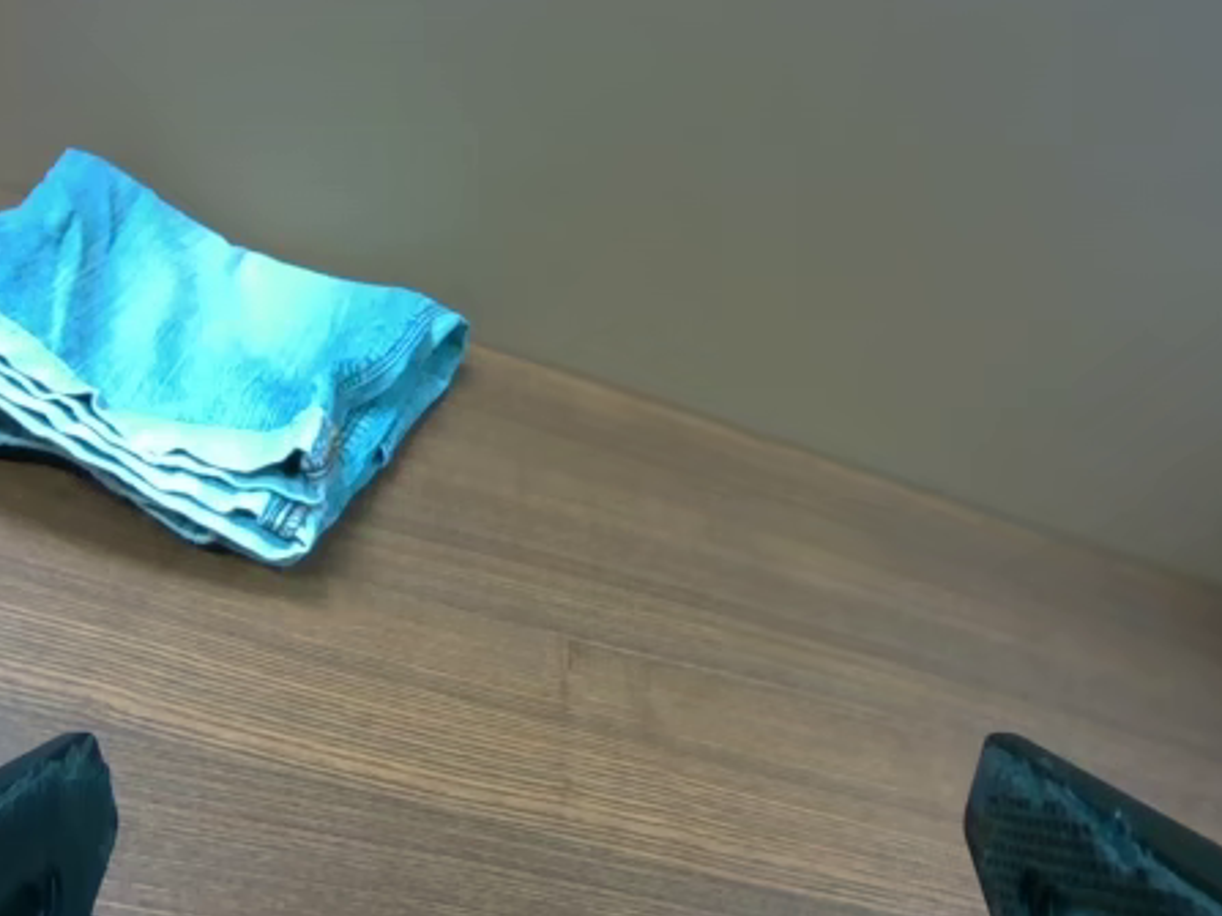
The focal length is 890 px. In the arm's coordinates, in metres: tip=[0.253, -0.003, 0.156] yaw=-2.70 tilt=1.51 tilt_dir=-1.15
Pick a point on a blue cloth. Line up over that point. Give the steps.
Blue cloth: pixel (83, 334)
Spot straight below the gripper: below the image
Gap right in the image ~ -0.174 m
Gap up in the image ~ 0.303 m
Image right, in the arm's axes = (cos(yaw), sin(yaw)) = (cos(-2.70), sin(-2.70)) = (-0.904, -0.427)
Image up, in the arm's axes = (-sin(yaw), cos(yaw)) = (0.427, -0.904)
Move = gap right * image right + gap up * image up = -0.174 * (-0.904, -0.427) + 0.303 * (0.427, -0.904) = (0.287, -0.200) m
Target = tip + move = (0.253, -0.003) + (0.287, -0.200) = (0.540, -0.203) m
Distance to move = sqrt(0.287**2 + (-0.200)**2) = 0.350 m
Lined up to begin with (within 0.02 m)? 0.350 >= 0.02, so no
